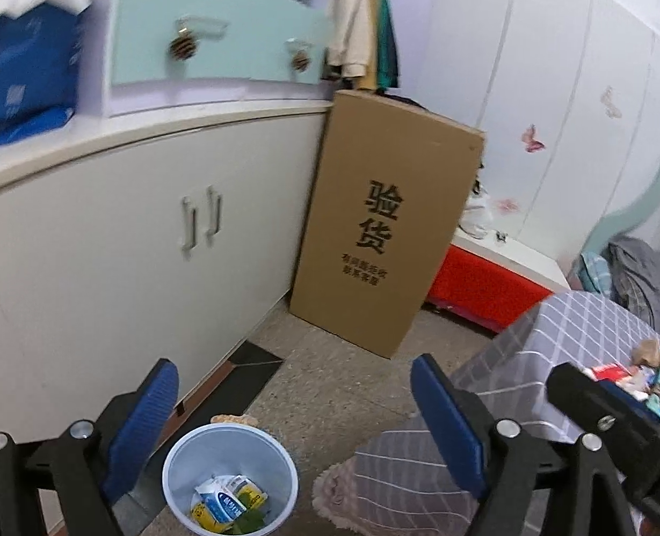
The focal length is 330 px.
**Let me know the depth of pixel column 135, row 343. (in millimetres) Format: JSON**
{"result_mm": 515}

**At what distance from the camera does pixel column 471, row 295 appear? (in millimetres) Format: JSON**
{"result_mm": 1343}

**How much further from the lens than pixel column 152, row 182 is pixel column 501, row 177? (in millimetres) Format: JSON**
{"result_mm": 970}

**Which is at less depth: pixel column 519, row 254 or pixel column 378, row 59? Format: JSON**
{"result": "pixel column 378, row 59"}

**depth from camera for pixel column 106, row 219
(in millimetres) Format: JSON**
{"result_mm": 365}

